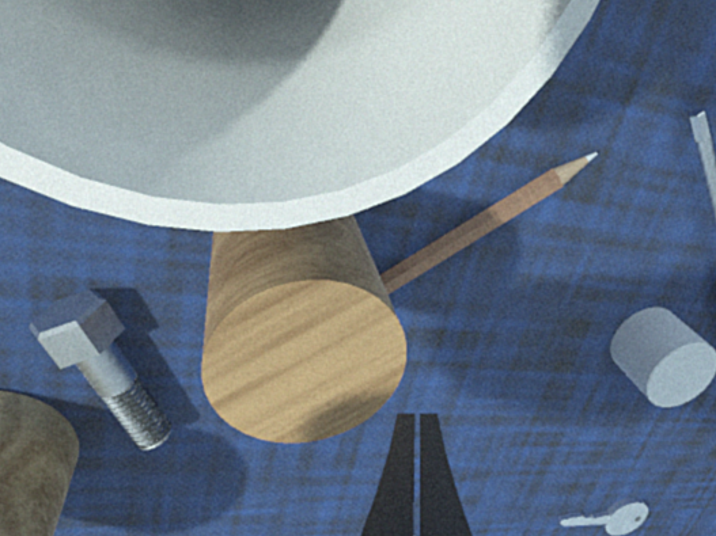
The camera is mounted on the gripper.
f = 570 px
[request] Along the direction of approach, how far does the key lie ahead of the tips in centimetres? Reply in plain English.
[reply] I'd say 12.3 cm.
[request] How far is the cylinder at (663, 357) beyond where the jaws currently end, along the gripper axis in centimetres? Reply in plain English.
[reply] 8.7 cm in the pointing direction.
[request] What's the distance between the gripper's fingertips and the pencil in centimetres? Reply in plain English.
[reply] About 8.4 cm from the pencil.
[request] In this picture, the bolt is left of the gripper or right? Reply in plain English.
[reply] I'm going with left.
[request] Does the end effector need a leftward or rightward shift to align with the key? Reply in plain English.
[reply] Pretty sure it's right.
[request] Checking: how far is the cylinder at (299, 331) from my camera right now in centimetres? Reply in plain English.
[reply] Around 10.9 cm.
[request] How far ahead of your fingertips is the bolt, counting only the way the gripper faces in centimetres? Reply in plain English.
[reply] Around 4.0 cm to go.
